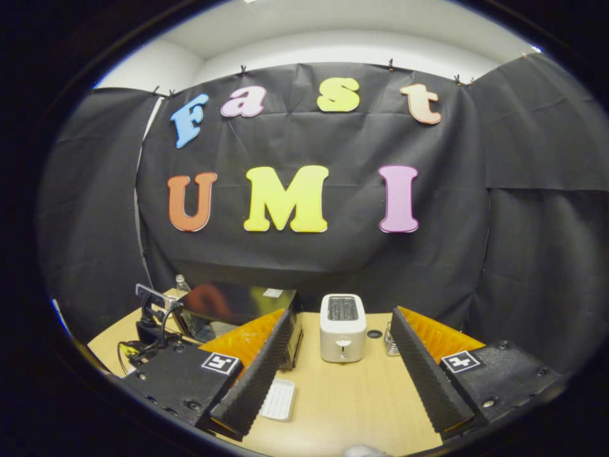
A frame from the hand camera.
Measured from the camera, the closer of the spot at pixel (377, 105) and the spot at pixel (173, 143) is the spot at pixel (377, 105).
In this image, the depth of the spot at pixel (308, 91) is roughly 0.75 m.
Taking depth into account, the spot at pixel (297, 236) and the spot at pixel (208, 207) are 0.45 m apart.
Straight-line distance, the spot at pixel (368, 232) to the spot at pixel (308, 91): 0.78 m.
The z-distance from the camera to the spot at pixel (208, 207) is 0.88 m.
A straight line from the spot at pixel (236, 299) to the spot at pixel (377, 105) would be 1.00 m long.
